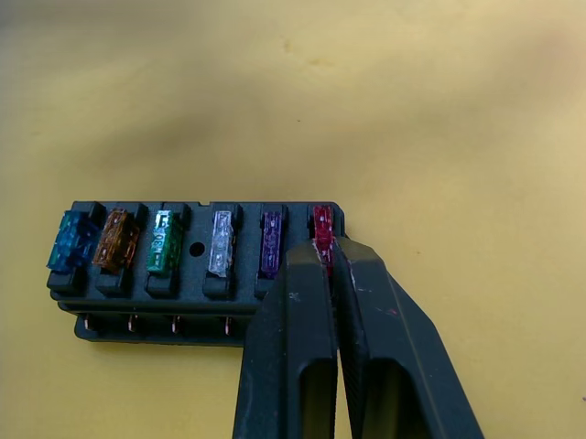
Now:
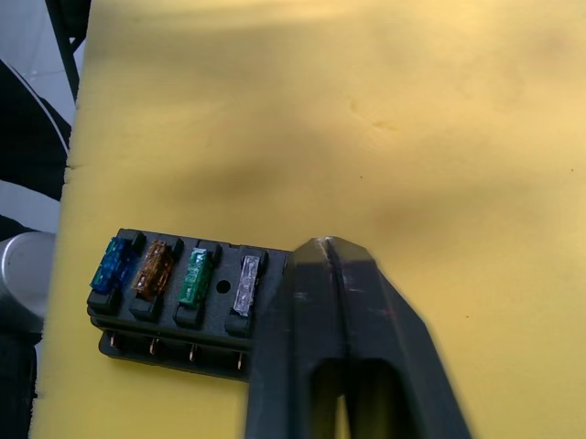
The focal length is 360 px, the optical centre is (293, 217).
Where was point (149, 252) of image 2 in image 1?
[108, 222]
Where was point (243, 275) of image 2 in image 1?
[215, 233]
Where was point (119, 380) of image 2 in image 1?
[102, 363]
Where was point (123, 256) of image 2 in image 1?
[81, 230]
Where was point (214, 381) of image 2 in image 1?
[204, 351]
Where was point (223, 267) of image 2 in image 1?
[195, 228]
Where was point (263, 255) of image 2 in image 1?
[236, 209]
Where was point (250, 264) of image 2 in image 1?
[222, 220]
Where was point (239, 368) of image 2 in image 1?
[227, 333]
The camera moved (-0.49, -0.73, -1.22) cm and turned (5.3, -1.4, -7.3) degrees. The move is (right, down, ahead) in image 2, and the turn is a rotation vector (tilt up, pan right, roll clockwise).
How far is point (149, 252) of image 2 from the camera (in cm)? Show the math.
Same point in image 1: (108, 222)
Lens distortion: small
Without the rotation = (108, 222) rotated by (-5.3, 1.4, 7.3) degrees = (117, 232)
Parallax in x = 117 - 149 = -32 px
Pixels from centre = 117 - 293 = -176 px
Depth = (focal length * move right - pixels from centre * move ahead) / parallax = (360 * (-0.49) - (-176) * (-1.22)) / (-32) = (-176.4 - 214.72) / (-32) = -391.12 / (-32) = 12.2 cm
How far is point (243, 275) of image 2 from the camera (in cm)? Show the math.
Same point in image 1: (215, 233)
Lens distortion: small
Without the rotation = (215, 233) rotated by (-5.3, 1.4, 7.3) degrees = (220, 257)
Parallax in x = 220 - 243 = -23 px
Pixels from centre = 220 - 293 = -73 px
Depth = (focal length * move right - pixels from centre * move ahead) / parallax = (360 * (-0.49) - (-73) * (-1.22)) / (-23) = (-176.4 - 89.06) / (-23) = -265.46 / (-23) = 11.5 cm
